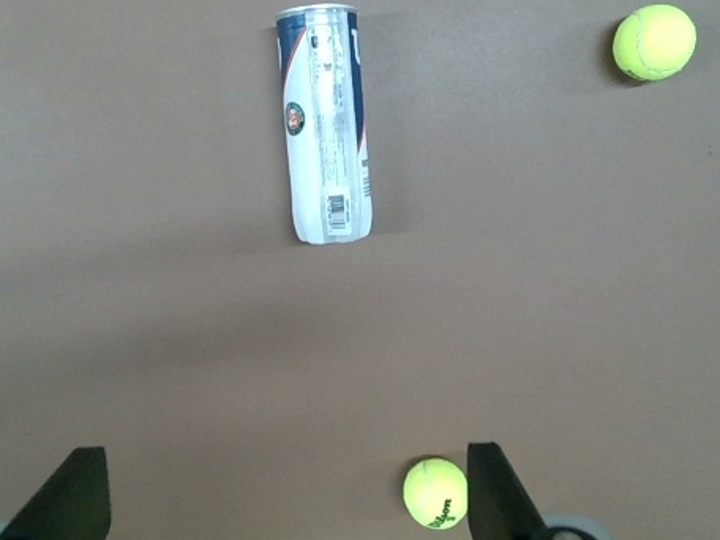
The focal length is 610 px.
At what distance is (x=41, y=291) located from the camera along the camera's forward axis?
2.083 ft

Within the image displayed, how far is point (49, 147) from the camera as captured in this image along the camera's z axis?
1.967ft

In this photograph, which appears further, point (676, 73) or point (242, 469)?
point (242, 469)

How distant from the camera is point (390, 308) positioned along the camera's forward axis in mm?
644

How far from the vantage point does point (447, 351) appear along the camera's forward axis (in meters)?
0.655

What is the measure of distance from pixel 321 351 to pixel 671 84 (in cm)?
43.8

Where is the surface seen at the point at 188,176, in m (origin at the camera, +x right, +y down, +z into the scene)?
(-0.174, -0.096, 0.609)

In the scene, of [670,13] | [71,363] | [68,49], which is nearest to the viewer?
[670,13]

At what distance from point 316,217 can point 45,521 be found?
0.449 metres

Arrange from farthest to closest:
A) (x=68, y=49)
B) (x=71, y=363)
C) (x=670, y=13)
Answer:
1. (x=71, y=363)
2. (x=68, y=49)
3. (x=670, y=13)

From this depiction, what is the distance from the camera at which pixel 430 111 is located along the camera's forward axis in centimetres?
59.8

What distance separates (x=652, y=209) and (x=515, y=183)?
5.51 inches

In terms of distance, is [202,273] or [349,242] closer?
[349,242]

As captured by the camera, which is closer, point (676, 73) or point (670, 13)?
point (670, 13)

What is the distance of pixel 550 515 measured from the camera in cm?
70.0

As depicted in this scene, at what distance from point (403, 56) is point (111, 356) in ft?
1.438

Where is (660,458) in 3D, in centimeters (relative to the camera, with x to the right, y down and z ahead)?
(32.4, 20.3, 68.6)

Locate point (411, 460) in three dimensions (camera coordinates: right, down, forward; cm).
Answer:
(5.5, 20.7, 68.3)

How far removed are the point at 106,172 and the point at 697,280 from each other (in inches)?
24.12

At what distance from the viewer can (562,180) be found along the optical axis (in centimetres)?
61.4

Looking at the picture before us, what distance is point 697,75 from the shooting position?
0.591m

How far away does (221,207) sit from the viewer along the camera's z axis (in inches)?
24.30

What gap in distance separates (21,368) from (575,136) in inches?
24.90
